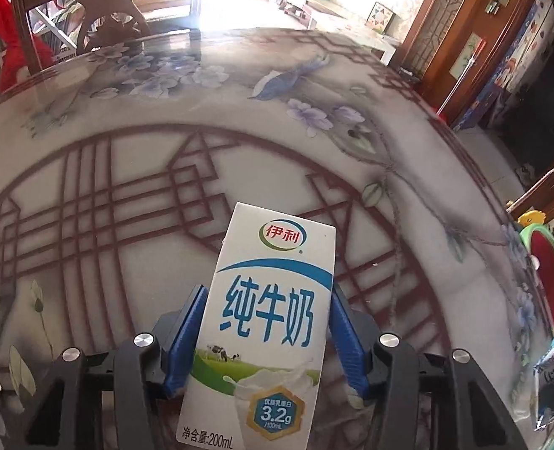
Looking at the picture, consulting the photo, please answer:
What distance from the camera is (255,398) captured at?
0.08m

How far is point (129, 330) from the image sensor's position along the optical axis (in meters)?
0.12

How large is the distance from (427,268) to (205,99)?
24.6cm

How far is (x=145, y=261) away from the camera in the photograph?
139 millimetres

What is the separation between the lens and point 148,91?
0.22 meters

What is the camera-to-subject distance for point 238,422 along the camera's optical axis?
0.07 metres

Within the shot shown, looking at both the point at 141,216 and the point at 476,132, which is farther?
the point at 476,132

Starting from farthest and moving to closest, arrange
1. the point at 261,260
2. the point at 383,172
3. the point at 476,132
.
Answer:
1. the point at 476,132
2. the point at 383,172
3. the point at 261,260

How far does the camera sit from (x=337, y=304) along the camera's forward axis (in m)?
0.10

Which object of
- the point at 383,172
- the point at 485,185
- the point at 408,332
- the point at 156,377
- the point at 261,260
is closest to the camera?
the point at 156,377

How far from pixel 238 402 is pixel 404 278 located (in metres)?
0.14

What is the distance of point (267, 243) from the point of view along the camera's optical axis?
0.11 meters

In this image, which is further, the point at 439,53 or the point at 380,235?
the point at 439,53

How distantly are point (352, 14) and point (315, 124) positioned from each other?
308.9 centimetres

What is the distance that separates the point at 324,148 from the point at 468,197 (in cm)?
18.5

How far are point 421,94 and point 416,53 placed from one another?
417mm

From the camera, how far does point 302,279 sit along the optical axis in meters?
0.11

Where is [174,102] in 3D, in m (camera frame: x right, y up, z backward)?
(-0.096, 0.117, -0.212)

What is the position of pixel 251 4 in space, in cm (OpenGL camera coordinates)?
(-33.4, 320.1, -271.9)

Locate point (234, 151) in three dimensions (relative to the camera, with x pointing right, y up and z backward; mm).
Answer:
(-32, 57, -194)

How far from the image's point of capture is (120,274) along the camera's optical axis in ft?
0.43

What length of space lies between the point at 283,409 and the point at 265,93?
0.26m

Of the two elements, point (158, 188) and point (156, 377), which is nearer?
point (156, 377)
